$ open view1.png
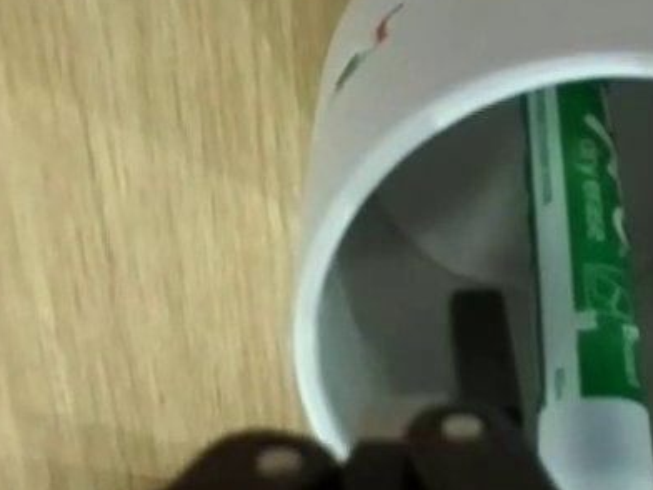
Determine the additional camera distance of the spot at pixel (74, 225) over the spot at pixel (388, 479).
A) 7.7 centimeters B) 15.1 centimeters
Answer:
B
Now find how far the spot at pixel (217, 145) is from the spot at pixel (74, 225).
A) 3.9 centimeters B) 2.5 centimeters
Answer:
A
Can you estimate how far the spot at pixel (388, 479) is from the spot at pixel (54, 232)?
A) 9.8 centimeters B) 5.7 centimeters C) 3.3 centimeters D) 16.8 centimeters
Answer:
D
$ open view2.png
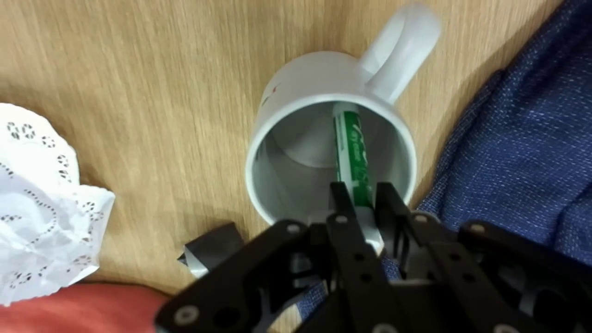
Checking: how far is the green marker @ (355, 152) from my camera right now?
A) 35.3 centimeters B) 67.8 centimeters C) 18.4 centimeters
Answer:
C
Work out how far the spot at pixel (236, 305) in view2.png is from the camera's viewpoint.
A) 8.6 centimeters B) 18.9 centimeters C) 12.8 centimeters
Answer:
A
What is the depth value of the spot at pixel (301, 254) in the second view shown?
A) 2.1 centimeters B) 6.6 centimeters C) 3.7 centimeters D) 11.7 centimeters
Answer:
D
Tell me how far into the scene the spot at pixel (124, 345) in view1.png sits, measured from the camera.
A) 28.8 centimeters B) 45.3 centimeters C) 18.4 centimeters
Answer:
A
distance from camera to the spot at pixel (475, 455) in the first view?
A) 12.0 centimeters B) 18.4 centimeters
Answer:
A
